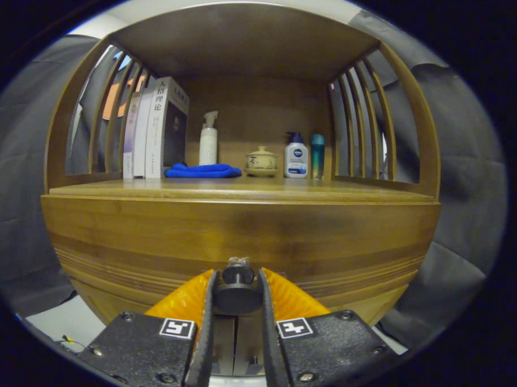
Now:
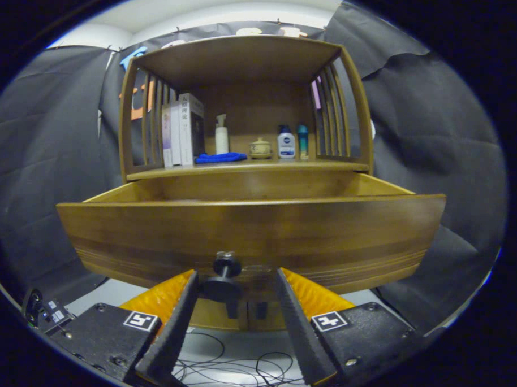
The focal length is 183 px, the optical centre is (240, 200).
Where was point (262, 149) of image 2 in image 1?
[265, 163]
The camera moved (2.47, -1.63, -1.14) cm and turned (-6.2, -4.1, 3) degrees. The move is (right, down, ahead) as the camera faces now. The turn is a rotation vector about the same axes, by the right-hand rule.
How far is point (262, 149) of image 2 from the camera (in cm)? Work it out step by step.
Same point in image 1: (265, 163)
Lens distortion: too large to triangulate
Estimated depth ≈ 57.8 cm
